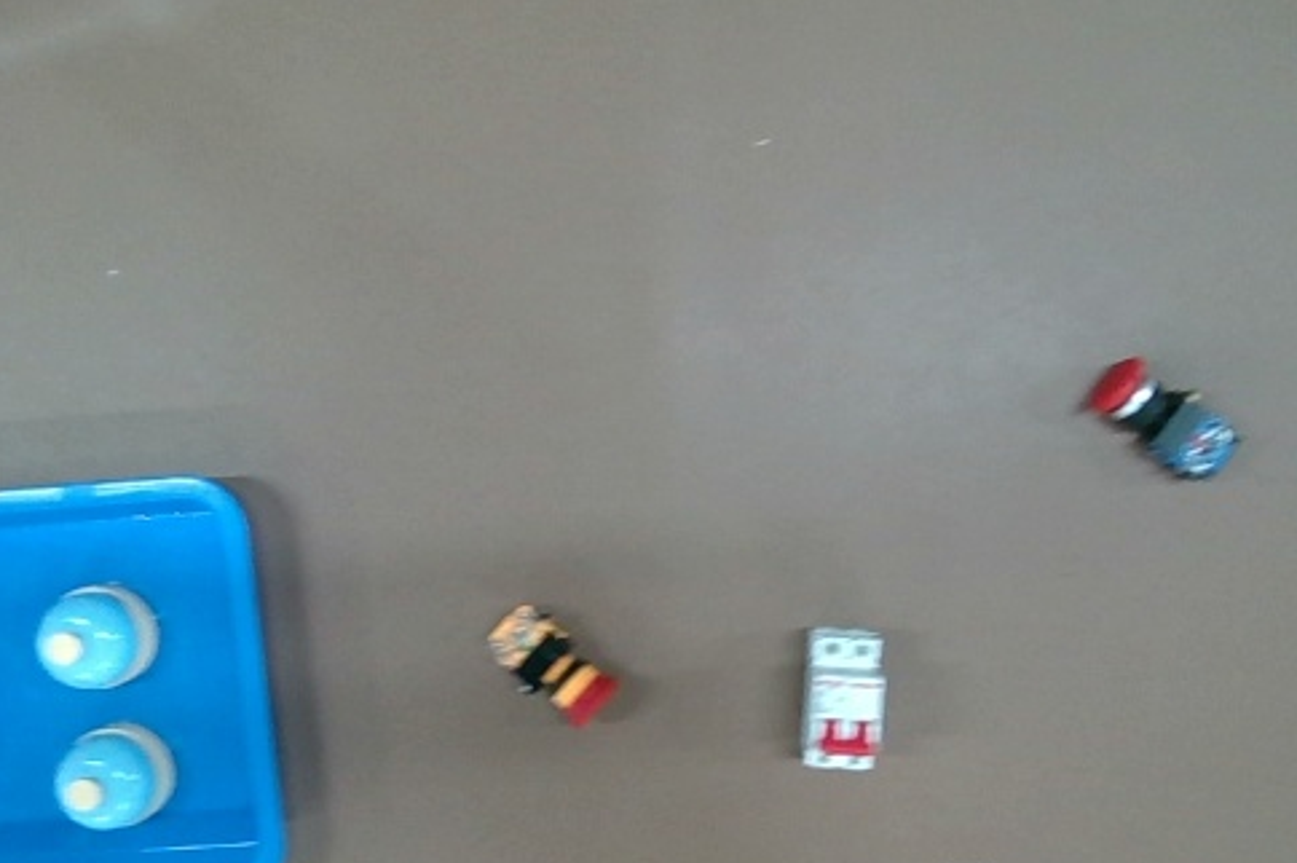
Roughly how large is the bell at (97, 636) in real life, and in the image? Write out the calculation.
Actual size ≈ 6.3 cm
Edge pixels: (97, 585), (97, 690)
Size in pixels = 690 - 585 = 105 px
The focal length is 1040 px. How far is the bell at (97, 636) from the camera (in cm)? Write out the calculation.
Depth = focal length * actual size / size in pixels = 1040 * 6.3 / 105 = 62.4 cm
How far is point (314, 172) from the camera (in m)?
0.62
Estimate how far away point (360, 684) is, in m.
0.65
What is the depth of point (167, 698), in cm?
65.3
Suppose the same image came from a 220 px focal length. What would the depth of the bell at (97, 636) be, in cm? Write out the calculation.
Depth = focal length * actual size / size in pixels = 220 * 6.3 / 105 = 13.2 cm
